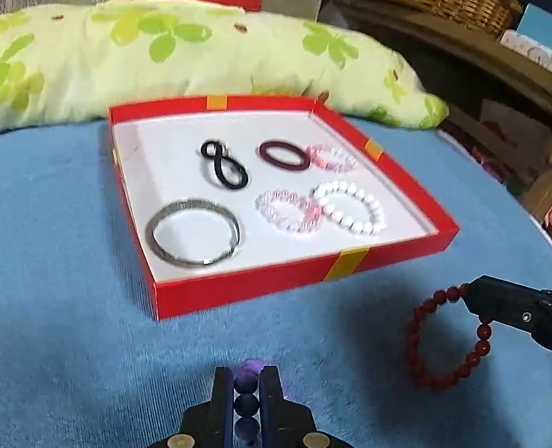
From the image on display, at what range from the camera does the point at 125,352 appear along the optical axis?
0.16 meters

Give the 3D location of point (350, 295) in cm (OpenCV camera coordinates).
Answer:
(5.2, 4.7, 22.5)

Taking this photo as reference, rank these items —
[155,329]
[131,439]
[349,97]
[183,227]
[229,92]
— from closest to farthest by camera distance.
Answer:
[131,439] → [155,329] → [183,227] → [229,92] → [349,97]

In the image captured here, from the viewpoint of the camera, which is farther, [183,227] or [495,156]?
[495,156]

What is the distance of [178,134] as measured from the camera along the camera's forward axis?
13.55 inches

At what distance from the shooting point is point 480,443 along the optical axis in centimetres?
15.8

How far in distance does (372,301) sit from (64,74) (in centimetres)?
38.9

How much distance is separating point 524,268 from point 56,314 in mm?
466

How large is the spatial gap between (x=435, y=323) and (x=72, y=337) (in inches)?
9.56

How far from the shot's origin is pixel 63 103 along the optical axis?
12.68 inches

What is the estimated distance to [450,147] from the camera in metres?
0.58

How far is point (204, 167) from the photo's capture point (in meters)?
0.30

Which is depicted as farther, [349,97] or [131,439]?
[349,97]

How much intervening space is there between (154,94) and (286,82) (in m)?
0.17

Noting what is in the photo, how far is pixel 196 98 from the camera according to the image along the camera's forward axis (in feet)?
1.22

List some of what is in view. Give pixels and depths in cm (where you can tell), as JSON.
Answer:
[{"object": "purple bead bracelet", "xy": [246, 402]}, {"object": "white bead bracelet", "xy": [348, 208]}, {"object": "dark red ring-shaped band", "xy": [282, 156]}, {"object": "metal bangle", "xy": [194, 234]}, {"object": "red box", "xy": [289, 273], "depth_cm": 20.2}, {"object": "black hair tie", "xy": [223, 163]}]

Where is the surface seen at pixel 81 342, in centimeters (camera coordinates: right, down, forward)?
(-10.7, 6.2, 15.6)

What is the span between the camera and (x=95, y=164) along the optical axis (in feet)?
0.94
